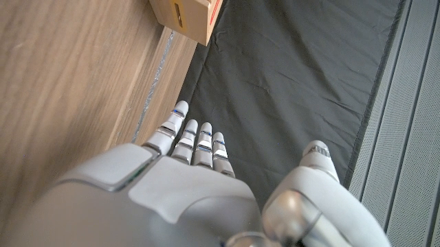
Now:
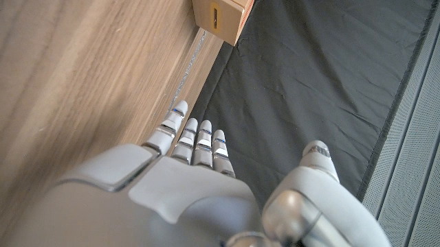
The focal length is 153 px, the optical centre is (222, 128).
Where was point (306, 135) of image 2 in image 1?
[293, 129]
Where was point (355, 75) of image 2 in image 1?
[336, 64]
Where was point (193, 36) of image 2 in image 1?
[157, 36]
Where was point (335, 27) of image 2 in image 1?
[314, 15]
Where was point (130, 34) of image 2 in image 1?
[47, 49]
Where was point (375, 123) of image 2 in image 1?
[357, 110]
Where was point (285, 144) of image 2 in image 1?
[272, 140]
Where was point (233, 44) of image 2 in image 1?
[204, 43]
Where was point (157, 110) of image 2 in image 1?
[122, 128]
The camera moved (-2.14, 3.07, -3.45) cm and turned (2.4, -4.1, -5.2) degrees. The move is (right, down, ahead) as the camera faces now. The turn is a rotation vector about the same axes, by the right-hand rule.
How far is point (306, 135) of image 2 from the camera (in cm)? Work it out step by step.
Match in image 1: (293, 129)
Lens distortion: small
With the camera's turn undone = (293, 129) rotated by (-2.4, 4.1, 5.2) degrees = (306, 143)
Shift in y = 143 - 135 = 8 px, too small to triangulate
Depth ≈ 66.8 cm
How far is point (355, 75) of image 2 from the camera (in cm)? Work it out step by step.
Match in image 1: (336, 64)
Lens distortion: small
With the camera's turn undone = (336, 64) rotated by (-2.4, 4.1, 5.2) degrees = (357, 79)
Shift in y = 79 - 75 = 4 px, too small to triangulate
Depth ≈ 69.5 cm
